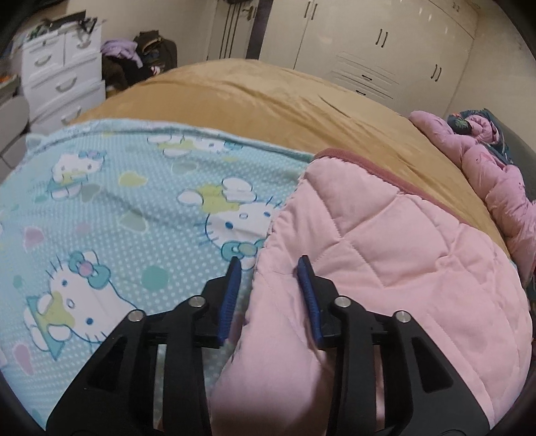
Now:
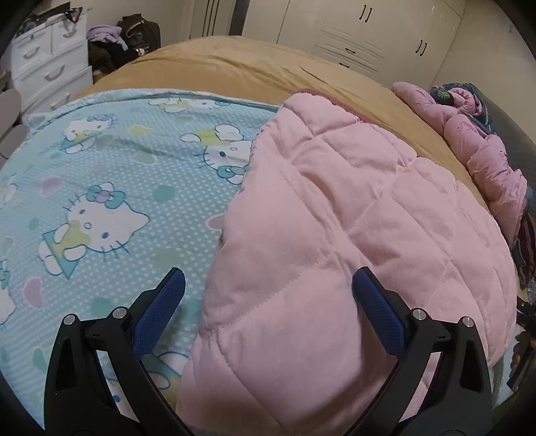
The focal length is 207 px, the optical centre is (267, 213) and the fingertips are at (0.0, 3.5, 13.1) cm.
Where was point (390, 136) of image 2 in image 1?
[435, 212]
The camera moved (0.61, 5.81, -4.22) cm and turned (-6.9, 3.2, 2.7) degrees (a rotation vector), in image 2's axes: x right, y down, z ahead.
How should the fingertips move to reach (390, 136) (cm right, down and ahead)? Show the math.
Same point in image 1: (435, 212)
Lens distortion: too large to triangulate
Depth by eye ≈ 17.7 cm
Right of the camera ≈ 12.8 cm
Down from the camera ≈ -8.1 cm
Offset = (right, down, depth) − fingertips = (12.8, -8.1, 17.7) − (0.0, 3.5, 13.1) = (12.8, -11.6, 4.6) cm
Between the fingers? no
